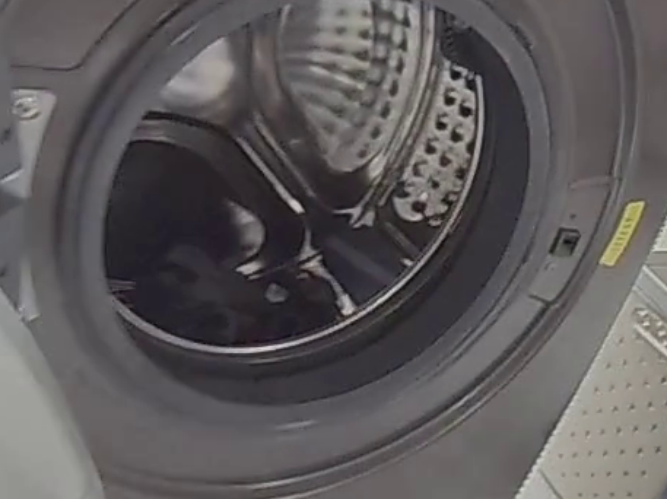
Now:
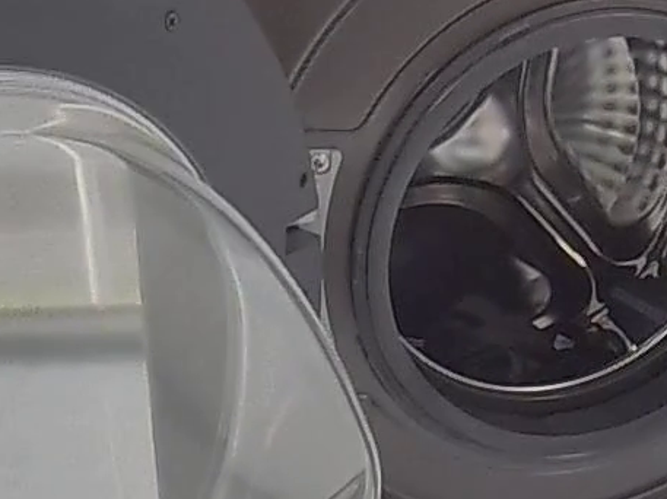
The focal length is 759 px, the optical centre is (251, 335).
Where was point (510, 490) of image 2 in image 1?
[225, 459]
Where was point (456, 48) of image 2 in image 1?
out of view
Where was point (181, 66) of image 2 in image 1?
out of view
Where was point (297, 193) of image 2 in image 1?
out of view
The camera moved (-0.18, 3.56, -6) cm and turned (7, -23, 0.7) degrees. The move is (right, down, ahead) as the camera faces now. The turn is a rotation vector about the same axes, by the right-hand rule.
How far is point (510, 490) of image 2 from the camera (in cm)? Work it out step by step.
In image 1: (225, 459)
Lens distortion: too large to triangulate
Depth by eye ≈ 55.7 cm
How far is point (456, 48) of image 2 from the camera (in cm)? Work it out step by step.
In image 1: out of view, so can't triangulate
Depth by eye ≈ 40.5 cm
